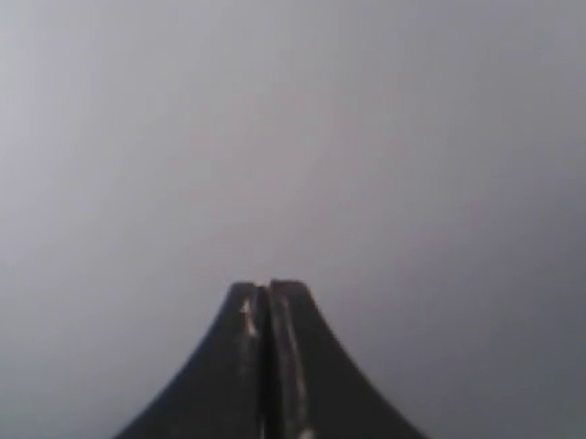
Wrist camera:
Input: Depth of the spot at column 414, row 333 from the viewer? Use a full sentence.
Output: Relative to the camera, the spot at column 414, row 333 sits at a depth of 96.4 cm.
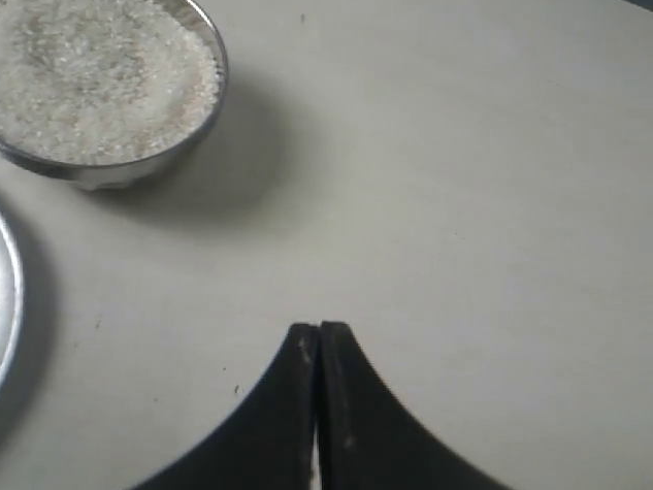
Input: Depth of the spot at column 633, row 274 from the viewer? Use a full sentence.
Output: Relative to the camera, the spot at column 633, row 274 sits at a depth of 40.0 cm.
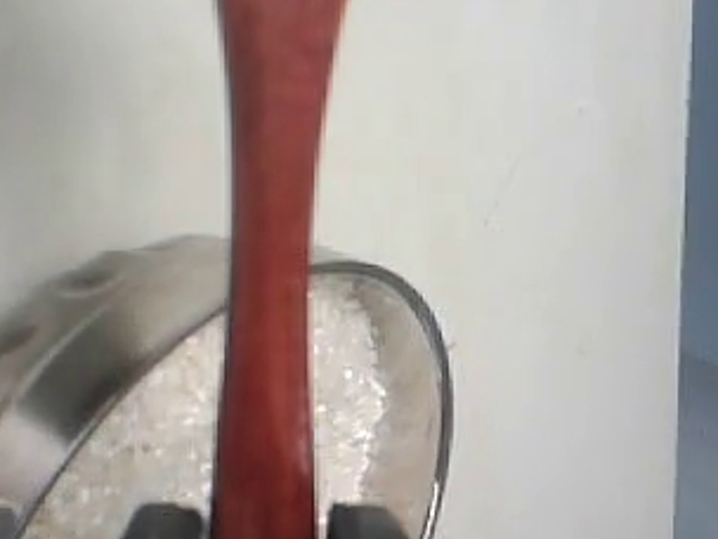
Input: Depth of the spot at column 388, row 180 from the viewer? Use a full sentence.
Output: Relative to the camera, the spot at column 388, row 180 sits at a depth of 33.5 cm.
